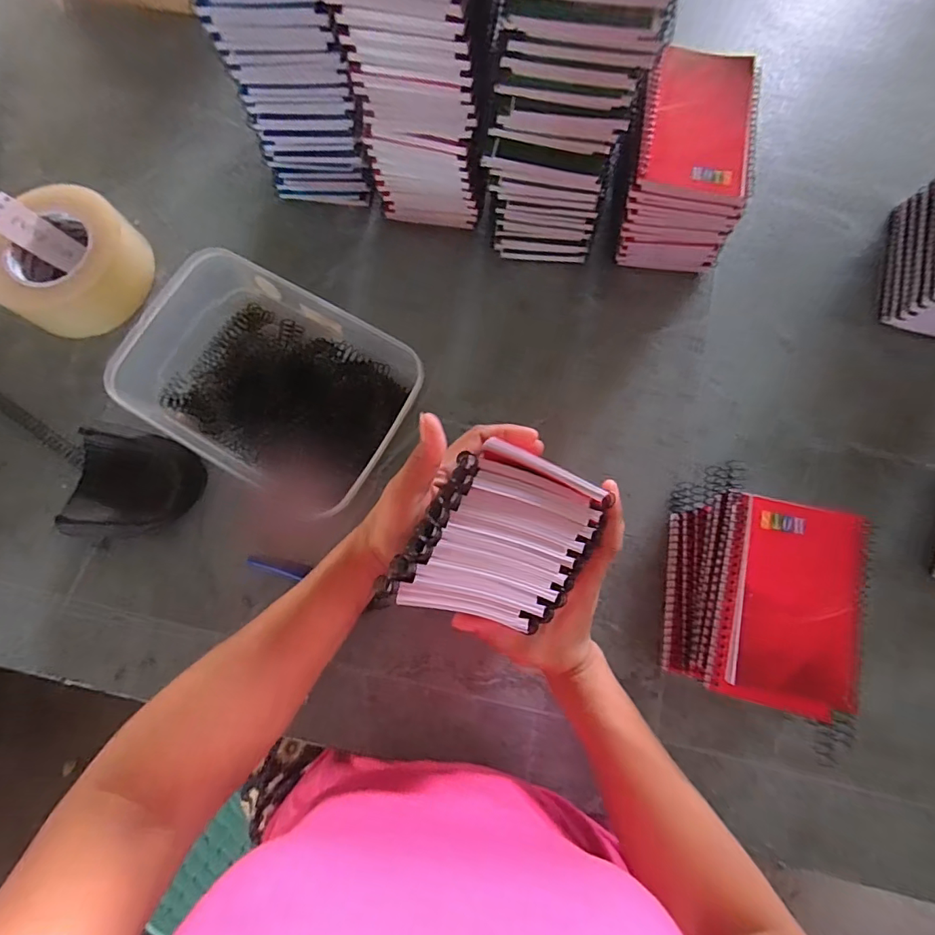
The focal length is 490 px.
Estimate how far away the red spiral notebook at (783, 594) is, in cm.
33.5
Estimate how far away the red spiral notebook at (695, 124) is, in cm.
38.9
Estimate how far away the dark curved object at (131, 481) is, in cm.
42.9
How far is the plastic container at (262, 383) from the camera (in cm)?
43.2
